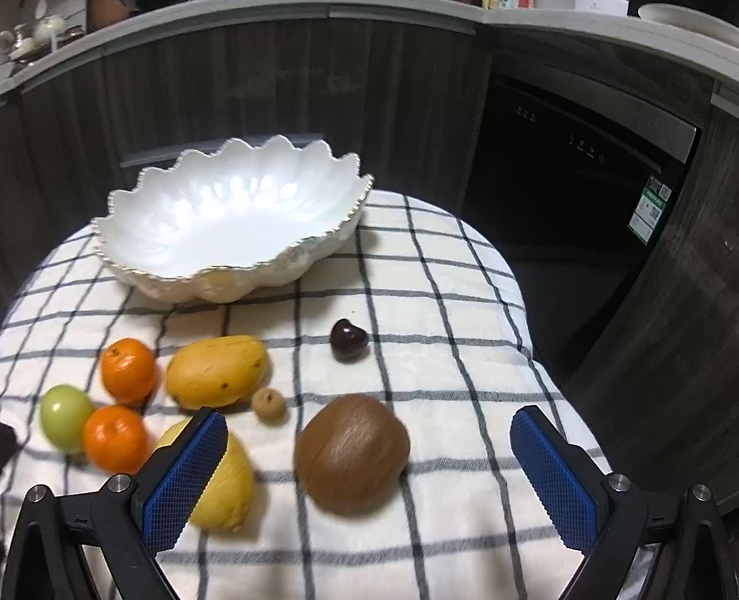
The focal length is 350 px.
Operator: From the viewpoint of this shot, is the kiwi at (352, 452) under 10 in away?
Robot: Yes.
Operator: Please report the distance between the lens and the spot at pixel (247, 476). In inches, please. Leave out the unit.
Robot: 5.9
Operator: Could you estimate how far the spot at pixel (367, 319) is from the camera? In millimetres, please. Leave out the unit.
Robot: 284
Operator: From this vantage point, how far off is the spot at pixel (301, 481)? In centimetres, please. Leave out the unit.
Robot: 16.2
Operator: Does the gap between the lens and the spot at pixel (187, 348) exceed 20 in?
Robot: No.
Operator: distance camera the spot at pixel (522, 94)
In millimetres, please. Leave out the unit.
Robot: 581
